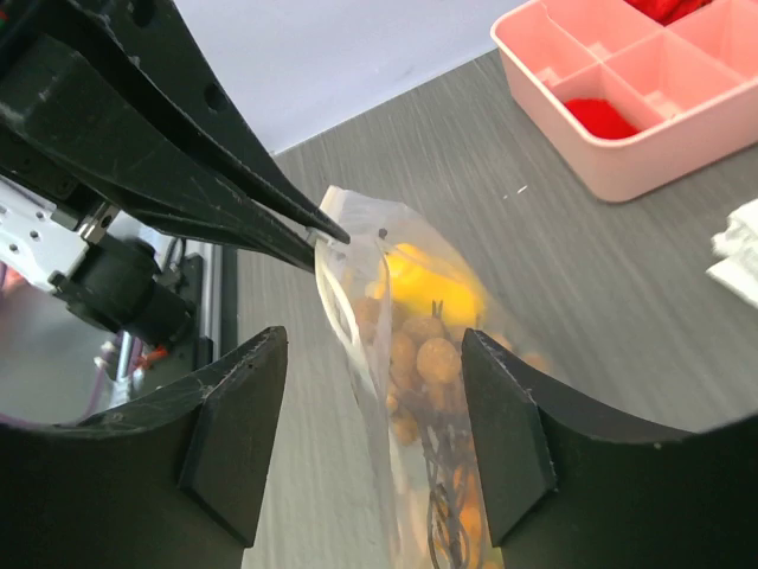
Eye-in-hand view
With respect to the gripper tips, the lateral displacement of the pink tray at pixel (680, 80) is 27.2 centimeters right.
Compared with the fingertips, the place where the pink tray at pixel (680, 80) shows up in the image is higher.
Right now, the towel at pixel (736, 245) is 31.4 centimeters from the gripper tips.
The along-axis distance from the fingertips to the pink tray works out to 32.7 centimeters.
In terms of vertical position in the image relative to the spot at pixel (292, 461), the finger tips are further up.
